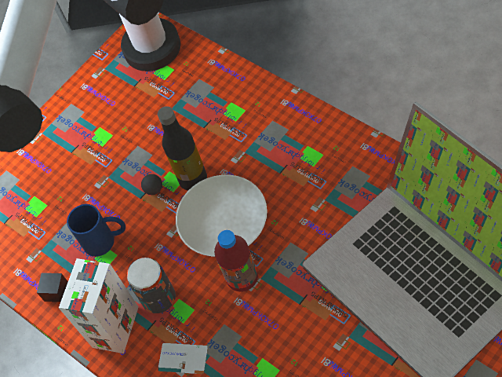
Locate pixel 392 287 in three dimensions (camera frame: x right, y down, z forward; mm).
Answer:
(257, 178, 1709)

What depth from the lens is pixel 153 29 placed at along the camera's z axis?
200.7 centimetres

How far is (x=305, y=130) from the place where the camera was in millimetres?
1926

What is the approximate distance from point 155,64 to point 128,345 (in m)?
0.636

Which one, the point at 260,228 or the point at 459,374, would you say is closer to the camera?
the point at 459,374

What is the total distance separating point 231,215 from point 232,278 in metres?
0.171

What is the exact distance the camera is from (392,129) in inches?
111.24

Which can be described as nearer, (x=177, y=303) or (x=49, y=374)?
(x=177, y=303)

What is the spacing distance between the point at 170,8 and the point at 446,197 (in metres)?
1.742

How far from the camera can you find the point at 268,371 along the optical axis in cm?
167.9

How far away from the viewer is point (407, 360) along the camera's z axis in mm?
1635

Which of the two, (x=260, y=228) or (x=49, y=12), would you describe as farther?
(x=260, y=228)

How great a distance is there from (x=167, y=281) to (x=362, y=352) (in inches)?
14.75

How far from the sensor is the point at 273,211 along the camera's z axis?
1.843 m

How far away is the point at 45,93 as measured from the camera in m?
3.118

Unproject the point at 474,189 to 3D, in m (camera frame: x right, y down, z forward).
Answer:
(0.388, 0.002, 1.640)

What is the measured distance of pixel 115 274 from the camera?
1.657 metres

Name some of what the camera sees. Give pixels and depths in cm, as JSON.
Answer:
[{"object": "bottle", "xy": [180, 150], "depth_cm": 177.6}, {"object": "laptop", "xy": [424, 252], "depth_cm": 173.2}]
